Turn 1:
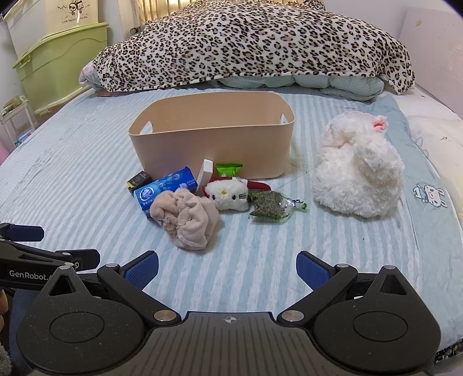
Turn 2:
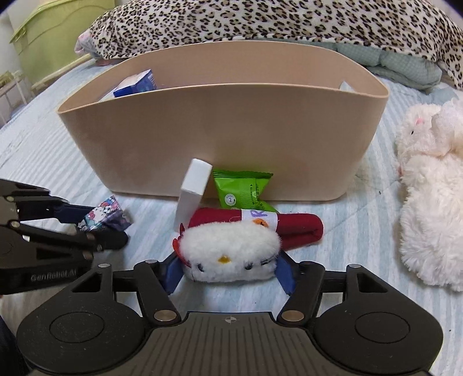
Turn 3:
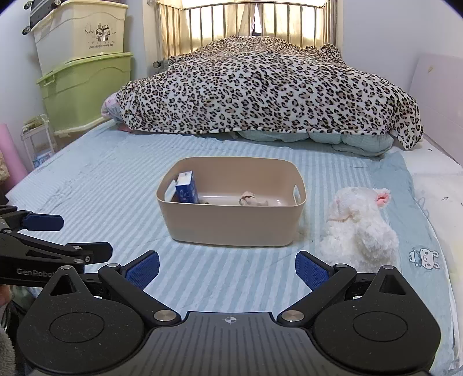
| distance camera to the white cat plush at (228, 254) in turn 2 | 12.6 centimeters |
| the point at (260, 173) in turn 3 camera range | 54.9 centimeters |
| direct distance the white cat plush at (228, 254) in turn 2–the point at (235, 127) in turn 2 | 7.9 centimeters |
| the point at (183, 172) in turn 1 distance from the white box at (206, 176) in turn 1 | 3.9 centimeters |
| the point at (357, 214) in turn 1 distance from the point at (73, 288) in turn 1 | 36.8 centimeters |
